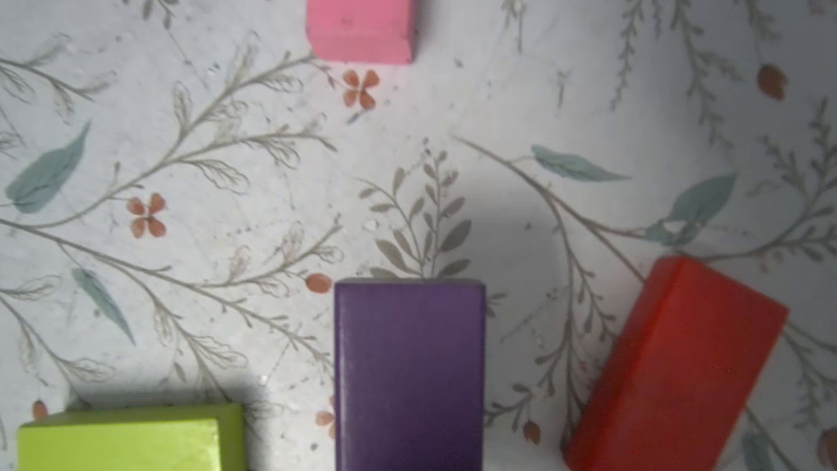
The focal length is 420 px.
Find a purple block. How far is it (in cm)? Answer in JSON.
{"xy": [409, 326], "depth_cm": 8.1}
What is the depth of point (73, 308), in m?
0.13
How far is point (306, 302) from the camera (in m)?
0.13
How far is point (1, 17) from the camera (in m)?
0.13
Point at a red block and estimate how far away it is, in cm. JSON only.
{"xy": [696, 342], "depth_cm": 10.5}
